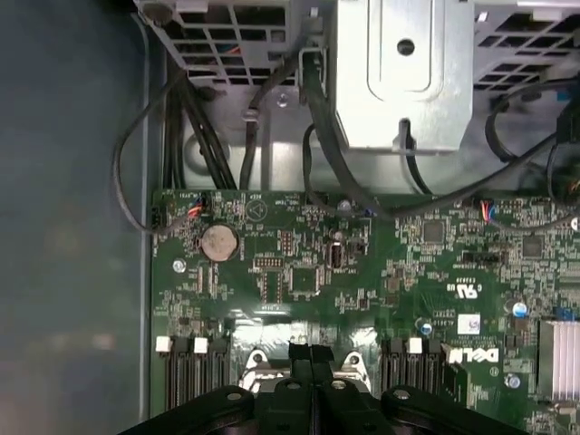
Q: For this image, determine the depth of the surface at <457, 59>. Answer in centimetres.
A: 12.5 centimetres
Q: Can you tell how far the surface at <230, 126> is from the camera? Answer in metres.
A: 0.225 metres
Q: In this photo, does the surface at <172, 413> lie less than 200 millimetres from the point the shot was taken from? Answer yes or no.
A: Yes
